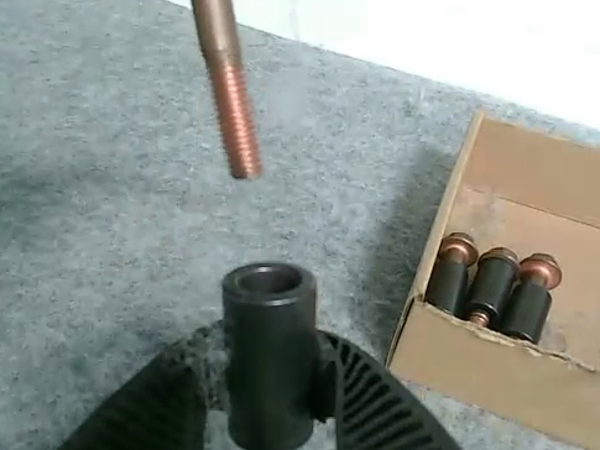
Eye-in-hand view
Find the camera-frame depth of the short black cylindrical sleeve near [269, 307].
around 100 mm

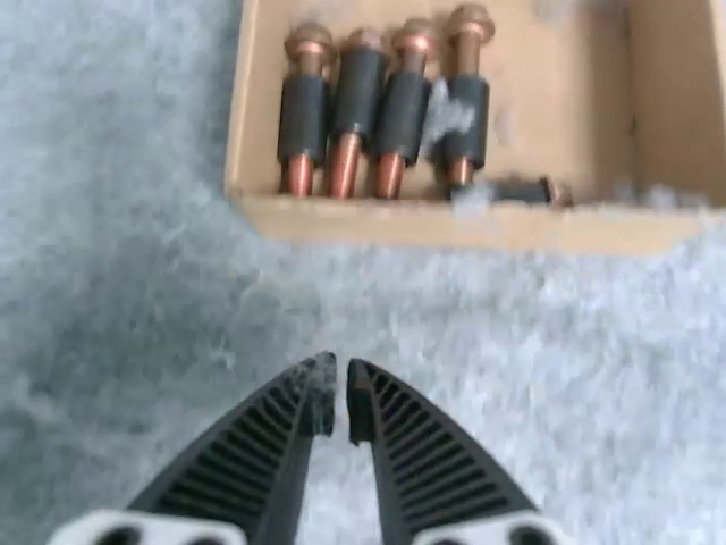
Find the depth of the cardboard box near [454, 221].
around 167 mm

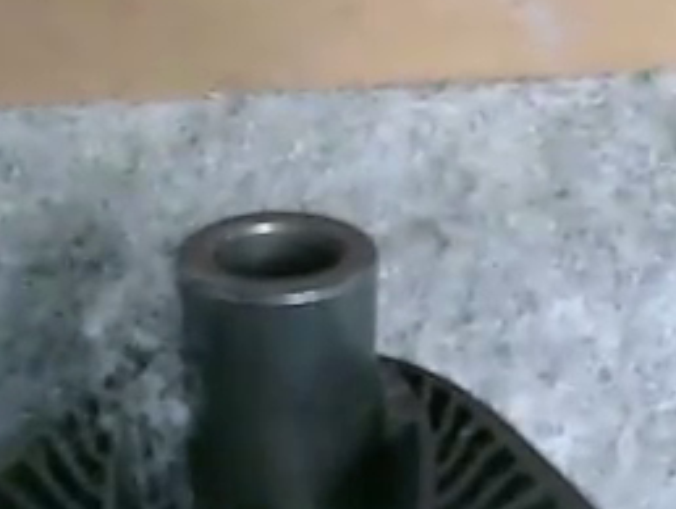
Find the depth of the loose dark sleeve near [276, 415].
around 106 mm

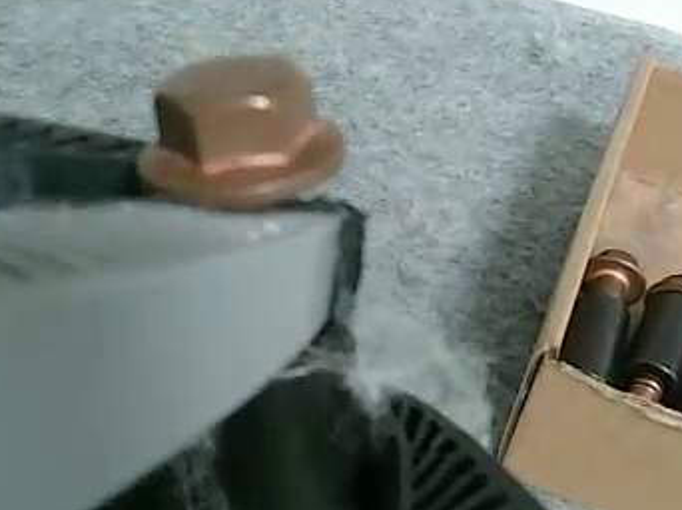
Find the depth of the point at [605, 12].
around 465 mm

